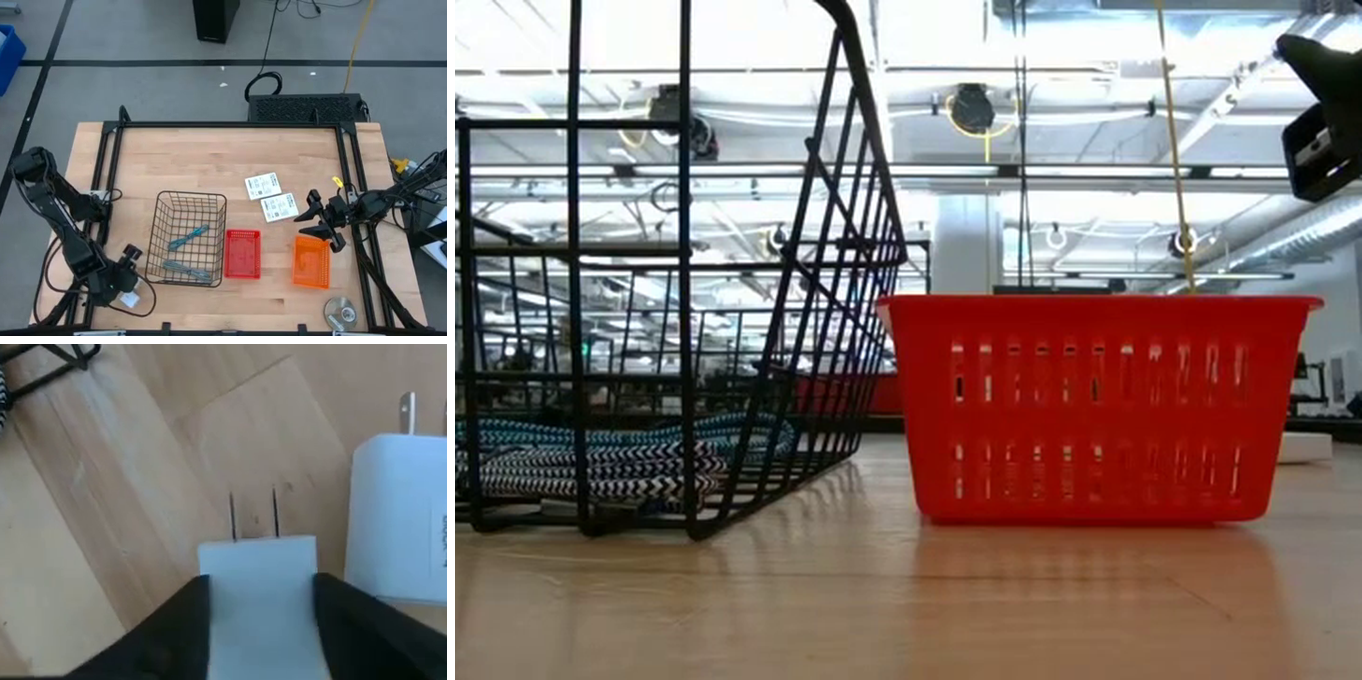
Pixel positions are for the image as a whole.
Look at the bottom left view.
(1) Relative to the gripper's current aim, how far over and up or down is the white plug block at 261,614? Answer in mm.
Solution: Right 0 millimeters; down 4 millimeters.
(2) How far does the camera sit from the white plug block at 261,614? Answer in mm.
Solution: Approximately 104 millimeters.
